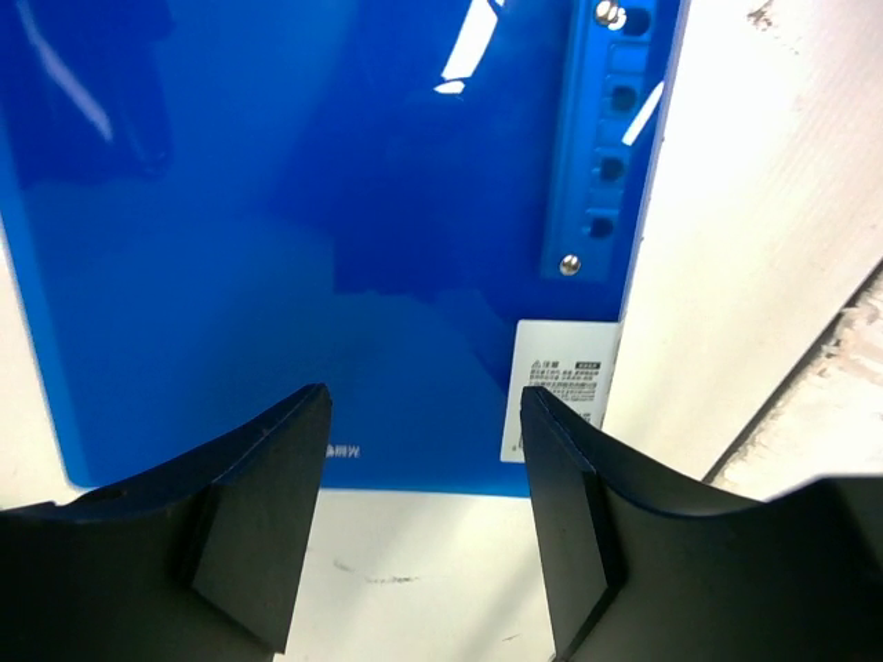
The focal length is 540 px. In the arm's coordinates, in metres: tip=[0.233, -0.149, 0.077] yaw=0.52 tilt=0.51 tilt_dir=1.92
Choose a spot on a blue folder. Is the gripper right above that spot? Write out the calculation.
Blue folder: at (268, 199)
Going straight down, the gripper lands at: (414, 311)
Offset right in the picture ≈ -0.053 m
Offset up in the picture ≈ 0.045 m
Picture right, in the arm's axes = (cos(yaw), sin(yaw)) = (cos(0.52), sin(0.52)) = (0.868, 0.497)
Picture up, in the arm's axes = (-sin(yaw), cos(yaw)) = (-0.497, 0.868)
Move = offset right × picture right + offset up × picture up = -0.053 × (0.868, 0.497) + 0.045 × (-0.497, 0.868) = (-0.068, 0.013) m
New position = tip + move = (0.233, -0.149) + (-0.068, 0.013) = (0.165, -0.136) m
Distance to move = √((-0.068)² + 0.013²) = 0.069 m
Lined up (within 0.02 m)? 0.069 ≥ 0.02, so no
